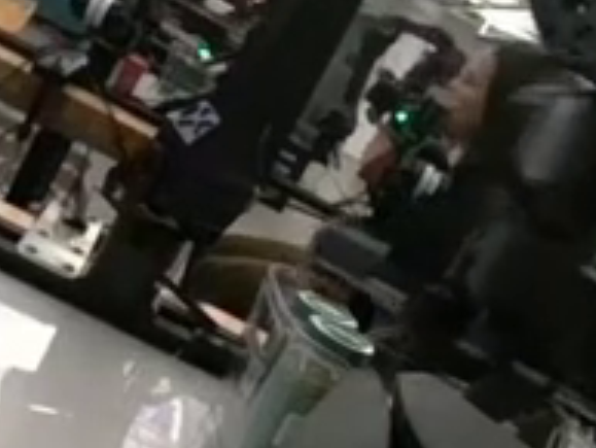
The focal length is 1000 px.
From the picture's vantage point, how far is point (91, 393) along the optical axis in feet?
2.085

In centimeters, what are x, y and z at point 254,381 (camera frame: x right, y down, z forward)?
(-2.9, 10.5, 66.2)

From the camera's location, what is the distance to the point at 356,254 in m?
0.460

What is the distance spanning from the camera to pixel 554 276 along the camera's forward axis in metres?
0.449

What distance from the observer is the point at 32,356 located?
2.121 ft

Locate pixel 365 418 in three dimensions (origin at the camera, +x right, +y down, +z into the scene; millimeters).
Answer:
(6, 18, 90)

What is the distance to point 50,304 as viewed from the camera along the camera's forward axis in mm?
748

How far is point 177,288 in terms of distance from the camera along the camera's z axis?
79.5cm

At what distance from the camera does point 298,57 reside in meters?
0.719

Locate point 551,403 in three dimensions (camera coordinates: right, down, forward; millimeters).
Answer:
(117, 83, 458)

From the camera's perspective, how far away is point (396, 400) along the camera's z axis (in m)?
0.097

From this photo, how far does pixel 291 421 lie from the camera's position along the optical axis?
24.39 inches
